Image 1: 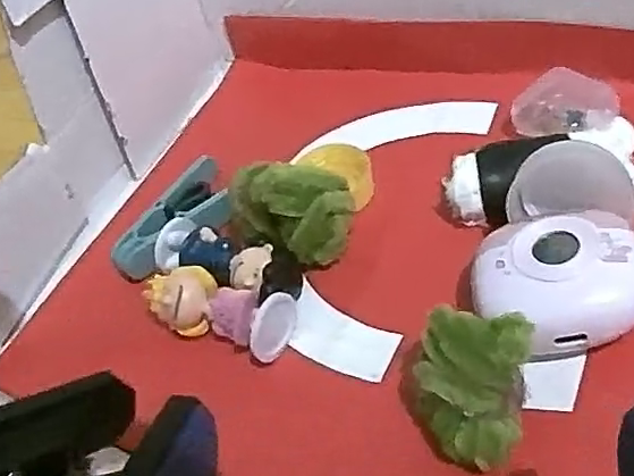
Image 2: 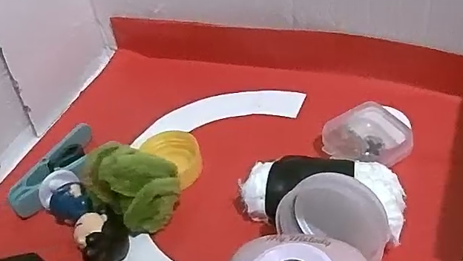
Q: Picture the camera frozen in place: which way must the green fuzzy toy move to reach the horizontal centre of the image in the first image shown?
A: Left.
